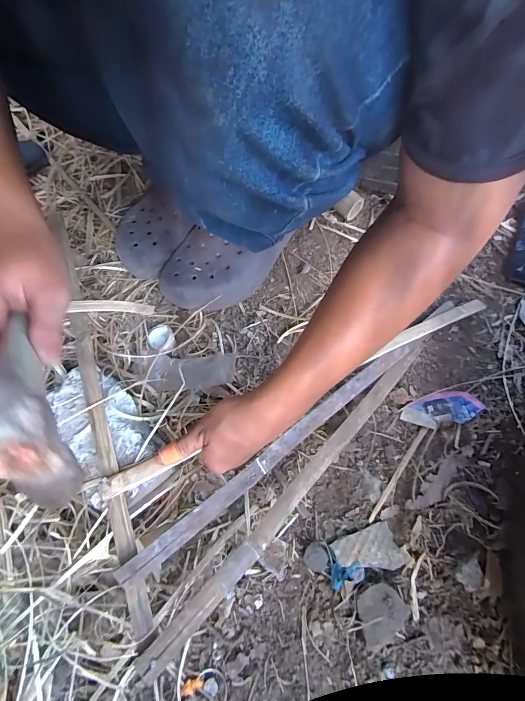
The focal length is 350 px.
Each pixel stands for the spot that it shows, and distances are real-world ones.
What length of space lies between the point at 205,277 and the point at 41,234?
0.235m

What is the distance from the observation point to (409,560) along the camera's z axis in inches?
14.49

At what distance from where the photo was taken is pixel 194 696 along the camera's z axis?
0.330 meters

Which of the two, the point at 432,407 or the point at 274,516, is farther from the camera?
the point at 432,407

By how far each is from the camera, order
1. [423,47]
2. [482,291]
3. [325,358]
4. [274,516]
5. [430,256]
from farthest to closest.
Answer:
[482,291]
[274,516]
[325,358]
[430,256]
[423,47]

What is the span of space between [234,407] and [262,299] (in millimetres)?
229

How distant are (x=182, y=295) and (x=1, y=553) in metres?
0.328

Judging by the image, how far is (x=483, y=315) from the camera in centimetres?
49.2

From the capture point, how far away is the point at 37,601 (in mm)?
302

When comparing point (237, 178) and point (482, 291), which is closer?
point (237, 178)

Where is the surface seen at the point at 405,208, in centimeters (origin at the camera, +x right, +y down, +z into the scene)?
(9.9, -9.8, 24.3)

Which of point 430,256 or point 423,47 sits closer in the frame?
point 423,47

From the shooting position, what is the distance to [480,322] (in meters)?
0.488

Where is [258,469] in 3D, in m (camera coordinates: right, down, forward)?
(-0.004, 0.119, 0.353)

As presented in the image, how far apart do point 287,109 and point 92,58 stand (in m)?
0.368

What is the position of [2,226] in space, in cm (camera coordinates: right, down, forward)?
(-18.2, -8.7, 24.7)

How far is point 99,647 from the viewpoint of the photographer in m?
0.336

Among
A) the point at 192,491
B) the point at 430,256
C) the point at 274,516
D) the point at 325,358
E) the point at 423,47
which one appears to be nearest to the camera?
the point at 423,47

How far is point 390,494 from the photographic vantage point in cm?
39.3

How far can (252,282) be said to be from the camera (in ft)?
1.667

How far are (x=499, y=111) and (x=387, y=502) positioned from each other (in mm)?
362

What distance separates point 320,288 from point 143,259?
25.5cm

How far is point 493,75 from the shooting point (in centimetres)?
14.3
